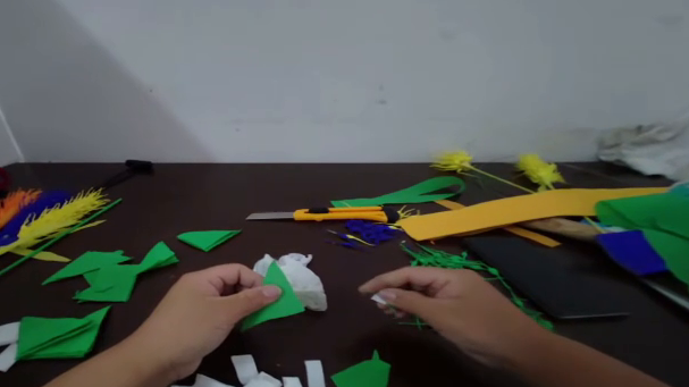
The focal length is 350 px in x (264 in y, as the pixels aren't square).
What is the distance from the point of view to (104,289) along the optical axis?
1.018 ft

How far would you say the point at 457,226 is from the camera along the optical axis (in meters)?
0.55

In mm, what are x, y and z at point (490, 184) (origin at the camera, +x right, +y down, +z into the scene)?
(244, -13, 730)

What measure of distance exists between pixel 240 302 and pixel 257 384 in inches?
3.53

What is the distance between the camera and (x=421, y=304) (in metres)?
0.27

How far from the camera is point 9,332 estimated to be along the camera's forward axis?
0.24 metres

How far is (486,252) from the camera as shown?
48.2 cm

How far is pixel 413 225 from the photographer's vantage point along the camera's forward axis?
0.54m

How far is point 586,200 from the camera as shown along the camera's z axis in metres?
0.62

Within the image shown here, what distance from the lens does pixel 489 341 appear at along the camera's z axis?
25.3cm

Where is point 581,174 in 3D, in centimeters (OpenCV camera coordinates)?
(47.9, -4.1, 93.6)

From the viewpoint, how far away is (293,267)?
15.30 inches

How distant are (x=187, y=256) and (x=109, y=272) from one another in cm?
9.4

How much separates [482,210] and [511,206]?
0.137ft

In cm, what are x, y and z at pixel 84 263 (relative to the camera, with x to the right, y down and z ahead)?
(-30.4, 10.7, 34.9)
